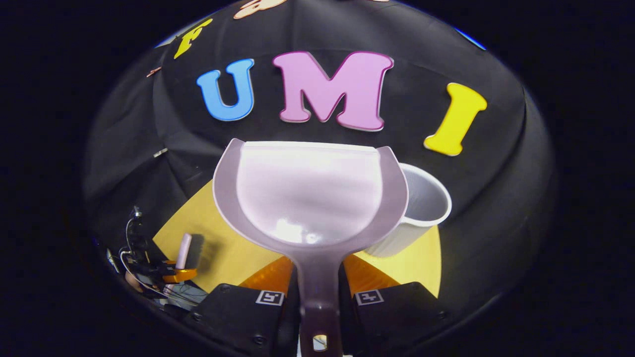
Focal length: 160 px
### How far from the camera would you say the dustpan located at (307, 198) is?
6.4 in.

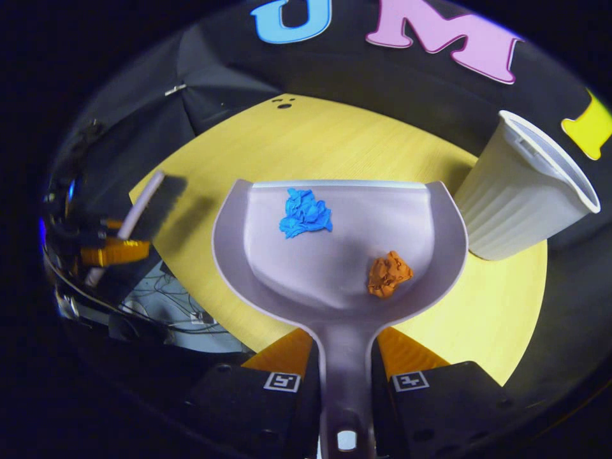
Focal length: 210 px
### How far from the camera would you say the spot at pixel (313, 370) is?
2.9 in.

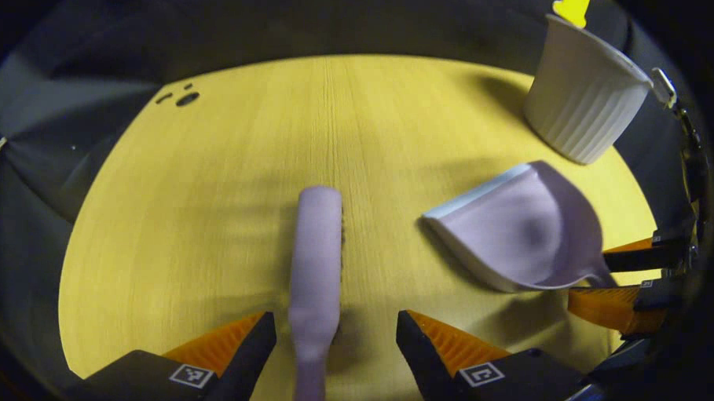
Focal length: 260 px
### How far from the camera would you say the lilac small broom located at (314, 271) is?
6.4 in.

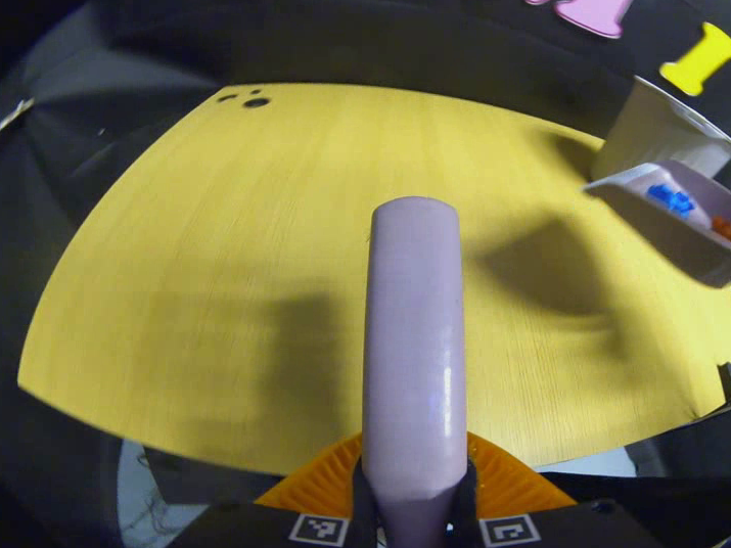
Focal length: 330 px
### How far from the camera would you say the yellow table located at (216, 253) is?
12.0 in.

